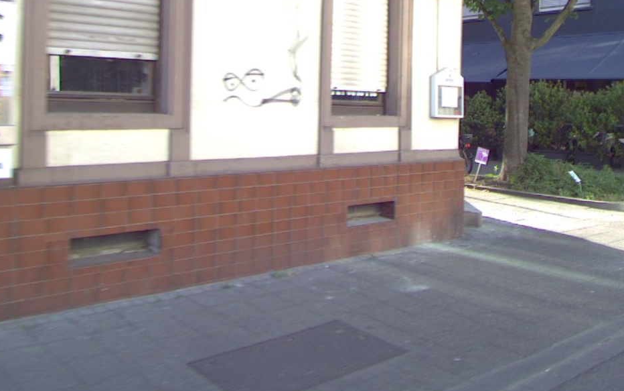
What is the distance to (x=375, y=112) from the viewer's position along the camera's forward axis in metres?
6.64

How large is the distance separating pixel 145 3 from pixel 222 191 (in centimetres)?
155

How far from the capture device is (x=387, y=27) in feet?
22.5

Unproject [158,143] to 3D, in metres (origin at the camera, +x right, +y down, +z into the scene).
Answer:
(-1.19, -0.38, 5.04)

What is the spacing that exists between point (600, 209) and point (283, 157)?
624 centimetres

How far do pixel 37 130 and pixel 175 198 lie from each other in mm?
1140

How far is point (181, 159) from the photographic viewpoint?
200 inches

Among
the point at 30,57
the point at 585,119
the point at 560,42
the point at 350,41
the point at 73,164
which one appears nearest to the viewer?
the point at 30,57

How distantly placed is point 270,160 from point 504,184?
24.9 ft

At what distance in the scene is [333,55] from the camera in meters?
6.18

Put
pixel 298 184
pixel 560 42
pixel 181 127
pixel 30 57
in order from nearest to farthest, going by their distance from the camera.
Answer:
pixel 30 57, pixel 181 127, pixel 298 184, pixel 560 42

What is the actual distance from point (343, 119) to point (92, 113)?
2.51 metres

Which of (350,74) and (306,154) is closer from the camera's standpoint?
(306,154)

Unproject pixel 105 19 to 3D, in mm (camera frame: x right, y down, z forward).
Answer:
(-1531, -1246, 4725)

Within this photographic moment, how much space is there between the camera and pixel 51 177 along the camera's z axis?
4404mm

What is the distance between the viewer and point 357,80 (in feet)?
21.7

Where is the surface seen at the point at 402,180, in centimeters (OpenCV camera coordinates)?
(91, -16, 688)

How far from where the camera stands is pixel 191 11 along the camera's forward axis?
504cm

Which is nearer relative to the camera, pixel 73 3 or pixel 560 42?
pixel 73 3

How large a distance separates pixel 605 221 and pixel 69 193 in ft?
23.5

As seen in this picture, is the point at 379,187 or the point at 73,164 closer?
the point at 73,164

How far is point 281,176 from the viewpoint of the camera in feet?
18.9

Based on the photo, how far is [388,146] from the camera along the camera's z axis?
6.82 meters
